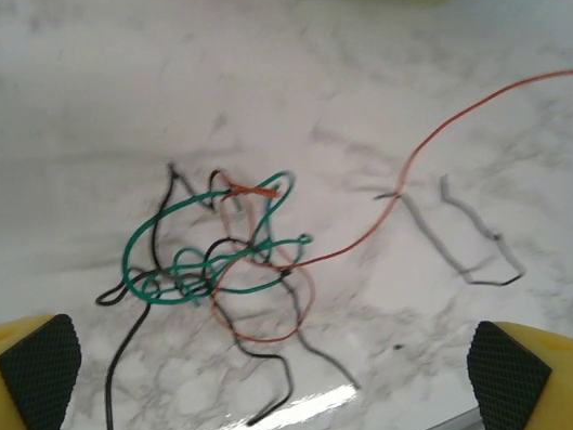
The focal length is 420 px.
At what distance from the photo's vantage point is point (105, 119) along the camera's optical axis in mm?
287

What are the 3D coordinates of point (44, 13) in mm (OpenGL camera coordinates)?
(-167, 139, -281)

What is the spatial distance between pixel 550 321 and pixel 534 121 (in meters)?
0.226

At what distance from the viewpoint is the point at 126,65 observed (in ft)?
0.983

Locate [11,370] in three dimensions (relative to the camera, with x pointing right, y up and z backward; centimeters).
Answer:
(-4.8, -2.7, -7.1)

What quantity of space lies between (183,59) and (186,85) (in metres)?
0.021

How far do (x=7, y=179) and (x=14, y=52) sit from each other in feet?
0.284

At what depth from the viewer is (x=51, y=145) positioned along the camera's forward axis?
0.881 ft

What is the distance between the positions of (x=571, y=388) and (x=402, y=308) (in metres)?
0.311

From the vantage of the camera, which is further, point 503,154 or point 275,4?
point 503,154

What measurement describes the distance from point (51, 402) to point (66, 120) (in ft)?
0.779

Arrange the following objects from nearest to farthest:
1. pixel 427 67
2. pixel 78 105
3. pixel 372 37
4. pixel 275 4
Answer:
pixel 78 105 → pixel 275 4 → pixel 372 37 → pixel 427 67

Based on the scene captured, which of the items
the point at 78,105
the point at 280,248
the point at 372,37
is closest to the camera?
the point at 78,105

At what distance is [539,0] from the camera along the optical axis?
55.5cm

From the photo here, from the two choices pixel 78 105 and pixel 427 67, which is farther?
pixel 427 67

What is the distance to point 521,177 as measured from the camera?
18.60 inches

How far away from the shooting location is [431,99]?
0.432 m

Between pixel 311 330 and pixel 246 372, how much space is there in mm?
59

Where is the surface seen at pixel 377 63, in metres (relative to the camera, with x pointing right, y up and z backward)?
(0.088, 0.146, -0.408)

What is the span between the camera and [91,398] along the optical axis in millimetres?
254

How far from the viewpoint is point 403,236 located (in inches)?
15.09

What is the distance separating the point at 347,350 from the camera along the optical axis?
33.8cm

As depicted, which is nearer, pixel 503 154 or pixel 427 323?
pixel 427 323
